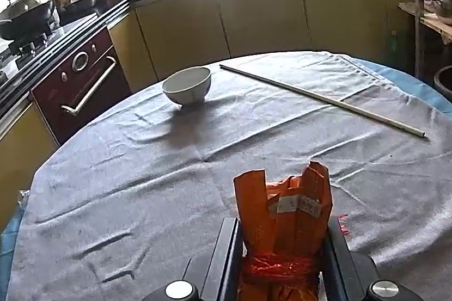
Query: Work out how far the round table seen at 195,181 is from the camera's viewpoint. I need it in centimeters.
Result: 50.9cm
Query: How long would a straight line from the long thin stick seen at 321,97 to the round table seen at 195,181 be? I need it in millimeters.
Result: 291mm
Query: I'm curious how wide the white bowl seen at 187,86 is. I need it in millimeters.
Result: 102mm
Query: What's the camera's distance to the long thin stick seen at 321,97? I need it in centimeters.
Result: 64.1cm
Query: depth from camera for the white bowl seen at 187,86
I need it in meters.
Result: 0.722m
